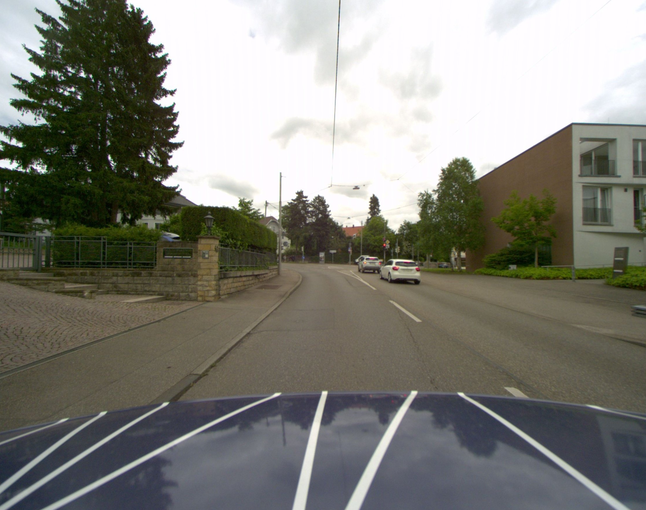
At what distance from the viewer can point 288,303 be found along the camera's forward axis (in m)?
9.76

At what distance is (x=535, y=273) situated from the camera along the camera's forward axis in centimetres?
1649

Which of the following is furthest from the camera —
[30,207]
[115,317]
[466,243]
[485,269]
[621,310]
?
[466,243]

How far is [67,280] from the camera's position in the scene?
8.72 metres

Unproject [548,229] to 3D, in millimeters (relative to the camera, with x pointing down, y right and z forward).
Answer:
(-1714, 15033, 17510)

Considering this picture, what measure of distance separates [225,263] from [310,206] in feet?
184

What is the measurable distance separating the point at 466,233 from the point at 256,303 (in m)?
24.9

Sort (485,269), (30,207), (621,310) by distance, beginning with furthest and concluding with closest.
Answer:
1. (485,269)
2. (30,207)
3. (621,310)

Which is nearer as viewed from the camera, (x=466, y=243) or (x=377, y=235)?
(x=466, y=243)

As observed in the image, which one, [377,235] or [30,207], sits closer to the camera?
[30,207]

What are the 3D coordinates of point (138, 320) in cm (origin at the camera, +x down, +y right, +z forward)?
(159, -444, 641)

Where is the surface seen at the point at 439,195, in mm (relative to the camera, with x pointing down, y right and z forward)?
(-5693, 11262, 25515)

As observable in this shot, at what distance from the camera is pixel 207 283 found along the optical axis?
8.44 meters

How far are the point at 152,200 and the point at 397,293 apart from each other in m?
19.8

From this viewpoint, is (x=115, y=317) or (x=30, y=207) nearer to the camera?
(x=115, y=317)

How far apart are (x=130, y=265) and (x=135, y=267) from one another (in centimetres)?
15

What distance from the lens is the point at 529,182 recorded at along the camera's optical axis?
2097 cm

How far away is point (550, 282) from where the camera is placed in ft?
48.9

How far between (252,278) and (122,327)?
688cm

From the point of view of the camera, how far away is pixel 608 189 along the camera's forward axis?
17.6 meters

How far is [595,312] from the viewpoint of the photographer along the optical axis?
312 inches

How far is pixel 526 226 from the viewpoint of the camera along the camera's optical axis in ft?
59.6

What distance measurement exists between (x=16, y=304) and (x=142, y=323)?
2.80m
